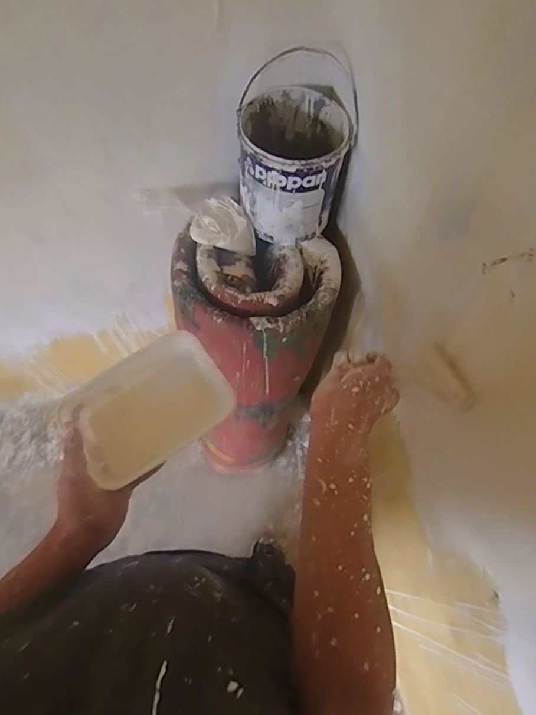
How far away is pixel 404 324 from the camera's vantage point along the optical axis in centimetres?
77.2

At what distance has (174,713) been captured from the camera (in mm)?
221

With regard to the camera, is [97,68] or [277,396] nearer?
[97,68]

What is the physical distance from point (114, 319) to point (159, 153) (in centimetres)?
52.4

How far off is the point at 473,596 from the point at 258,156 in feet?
2.407

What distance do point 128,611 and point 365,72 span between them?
31.81 inches

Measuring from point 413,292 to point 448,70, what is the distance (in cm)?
35.9

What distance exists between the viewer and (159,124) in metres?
0.719

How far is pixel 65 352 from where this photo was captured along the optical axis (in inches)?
46.88

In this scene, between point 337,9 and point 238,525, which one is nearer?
point 337,9

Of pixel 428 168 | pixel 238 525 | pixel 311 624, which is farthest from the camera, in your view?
pixel 238 525

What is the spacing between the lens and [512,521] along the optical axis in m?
0.583

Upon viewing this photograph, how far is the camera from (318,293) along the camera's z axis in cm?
73.4

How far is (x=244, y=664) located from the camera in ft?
1.025

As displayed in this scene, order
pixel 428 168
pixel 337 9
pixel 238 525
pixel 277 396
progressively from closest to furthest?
pixel 337 9, pixel 428 168, pixel 277 396, pixel 238 525

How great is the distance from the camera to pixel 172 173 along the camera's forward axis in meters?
0.793

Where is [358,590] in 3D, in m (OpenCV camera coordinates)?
(0.077, 0.200, 0.359)

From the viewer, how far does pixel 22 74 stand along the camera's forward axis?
61.3 centimetres

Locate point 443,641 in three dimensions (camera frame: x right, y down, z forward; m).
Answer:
(0.313, 0.507, 0.746)

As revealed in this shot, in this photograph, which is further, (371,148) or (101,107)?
(371,148)

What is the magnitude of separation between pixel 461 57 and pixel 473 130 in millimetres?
110

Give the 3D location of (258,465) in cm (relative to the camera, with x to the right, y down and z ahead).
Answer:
(-2.9, 34.6, 134.0)

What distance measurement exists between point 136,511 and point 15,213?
92.2 centimetres
